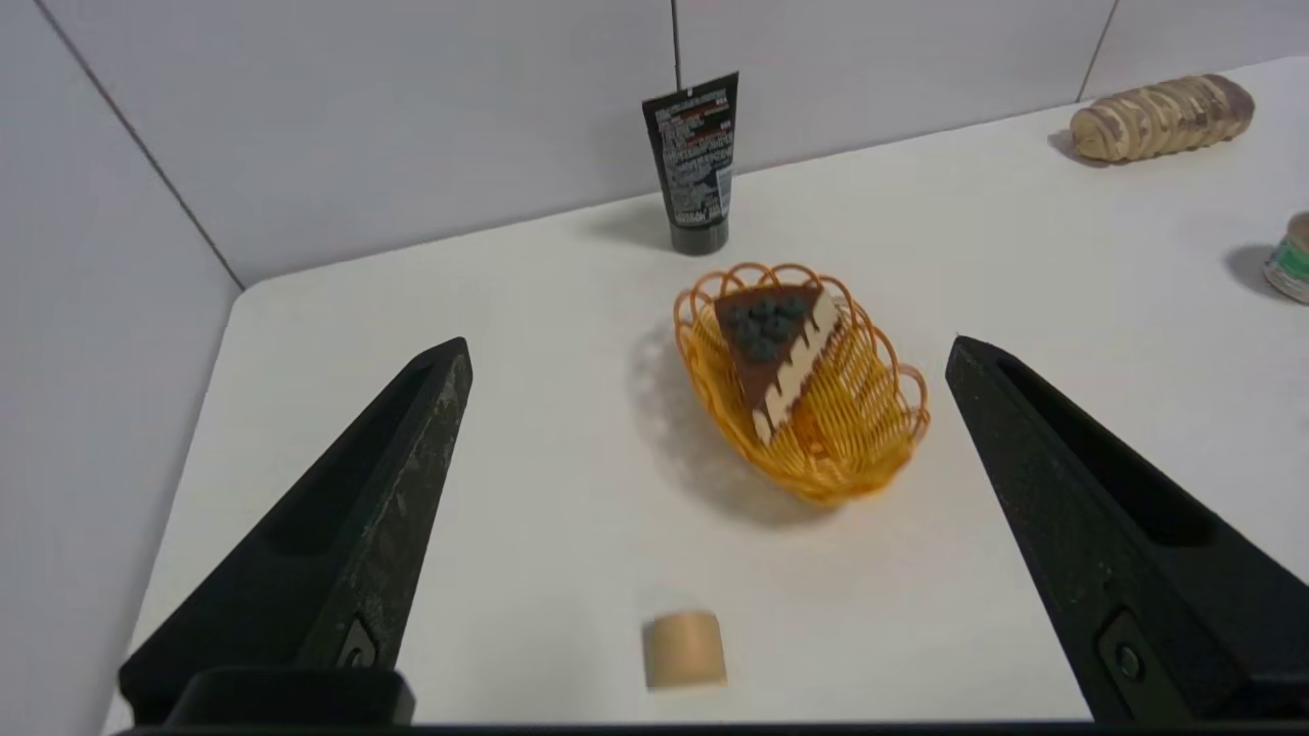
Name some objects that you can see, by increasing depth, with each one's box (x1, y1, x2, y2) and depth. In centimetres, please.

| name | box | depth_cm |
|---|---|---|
| small tan cylinder | [642, 611, 727, 689] | 30.5 |
| chocolate cake slice | [714, 285, 840, 445] | 36.9 |
| yellow wicker basket | [674, 263, 930, 505] | 38.1 |
| green tin can | [1264, 212, 1309, 304] | 43.9 |
| black tube | [642, 73, 738, 256] | 47.2 |

